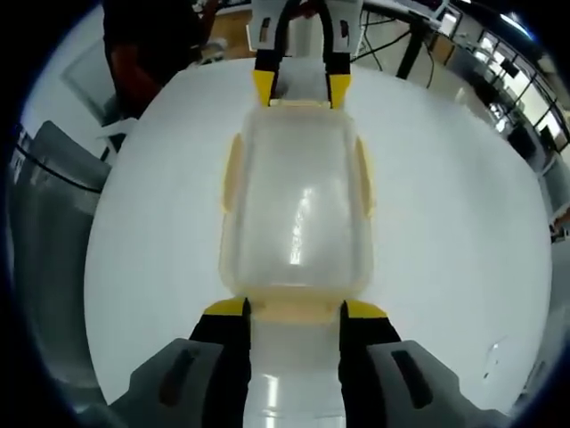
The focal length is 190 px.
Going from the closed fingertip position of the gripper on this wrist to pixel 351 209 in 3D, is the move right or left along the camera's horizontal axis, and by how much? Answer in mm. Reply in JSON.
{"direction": "right", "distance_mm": 33}

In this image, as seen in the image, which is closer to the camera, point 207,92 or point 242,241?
point 242,241

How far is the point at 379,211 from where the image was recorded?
0.499 ft

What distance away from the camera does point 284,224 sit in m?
0.134

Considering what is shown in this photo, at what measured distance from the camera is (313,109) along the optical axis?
16.8 centimetres

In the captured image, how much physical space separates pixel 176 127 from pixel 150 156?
0.048m

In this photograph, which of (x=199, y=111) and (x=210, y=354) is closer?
(x=210, y=354)

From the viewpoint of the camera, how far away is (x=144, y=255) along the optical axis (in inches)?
5.38

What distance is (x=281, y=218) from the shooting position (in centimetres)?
13.5

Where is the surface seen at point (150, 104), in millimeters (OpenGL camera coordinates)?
(-249, 196, -213)

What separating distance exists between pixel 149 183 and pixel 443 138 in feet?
1.260

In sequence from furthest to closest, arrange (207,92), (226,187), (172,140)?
(207,92) > (172,140) > (226,187)

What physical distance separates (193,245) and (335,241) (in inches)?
4.47

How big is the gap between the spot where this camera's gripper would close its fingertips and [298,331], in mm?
31

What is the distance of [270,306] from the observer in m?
0.110

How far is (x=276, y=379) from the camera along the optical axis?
0.354ft

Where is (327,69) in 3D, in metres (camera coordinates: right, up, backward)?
(0.031, 0.132, -0.128)

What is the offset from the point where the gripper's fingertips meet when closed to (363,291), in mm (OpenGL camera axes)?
(43, -1, -2)

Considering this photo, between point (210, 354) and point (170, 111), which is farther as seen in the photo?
point (170, 111)

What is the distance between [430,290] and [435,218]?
7.1cm

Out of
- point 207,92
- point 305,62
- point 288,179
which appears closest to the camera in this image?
point 288,179

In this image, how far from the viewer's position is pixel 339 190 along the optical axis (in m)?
0.142

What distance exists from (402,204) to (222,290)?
0.564 ft

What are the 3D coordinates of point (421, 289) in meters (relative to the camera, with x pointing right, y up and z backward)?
(0.114, -0.064, -0.130)

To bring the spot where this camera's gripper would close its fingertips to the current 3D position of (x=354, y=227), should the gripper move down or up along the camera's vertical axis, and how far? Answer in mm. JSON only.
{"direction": "up", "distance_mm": 48}

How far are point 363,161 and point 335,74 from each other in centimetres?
8.6

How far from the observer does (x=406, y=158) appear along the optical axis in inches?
6.78
